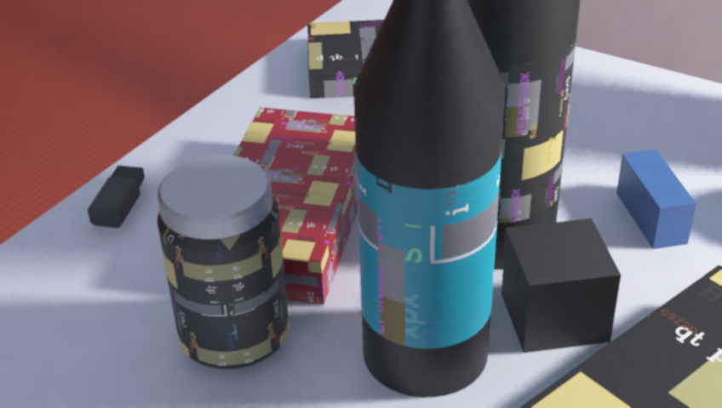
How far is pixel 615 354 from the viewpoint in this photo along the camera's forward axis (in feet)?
1.935

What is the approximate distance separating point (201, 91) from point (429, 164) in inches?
70.34

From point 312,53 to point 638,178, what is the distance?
1.005ft

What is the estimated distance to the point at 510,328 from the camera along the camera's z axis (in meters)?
0.657

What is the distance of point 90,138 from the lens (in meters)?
2.113

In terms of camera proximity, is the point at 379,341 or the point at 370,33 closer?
the point at 379,341

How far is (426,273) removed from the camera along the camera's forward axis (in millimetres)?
555

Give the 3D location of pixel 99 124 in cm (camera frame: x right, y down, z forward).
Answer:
(-53.3, -16.2, 215.3)

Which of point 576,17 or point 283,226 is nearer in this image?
point 576,17

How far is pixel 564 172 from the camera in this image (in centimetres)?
78.7

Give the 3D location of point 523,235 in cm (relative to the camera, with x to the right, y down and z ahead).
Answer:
(9.9, 1.9, 64.4)

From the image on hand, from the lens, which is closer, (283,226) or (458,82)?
(458,82)

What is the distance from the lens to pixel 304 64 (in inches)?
36.56

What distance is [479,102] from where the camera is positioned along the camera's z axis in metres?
0.505

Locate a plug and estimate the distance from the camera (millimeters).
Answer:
(117,197), 749 millimeters

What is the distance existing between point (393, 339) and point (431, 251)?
0.071 metres

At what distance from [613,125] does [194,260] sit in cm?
40.0

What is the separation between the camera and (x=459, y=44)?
0.495 m
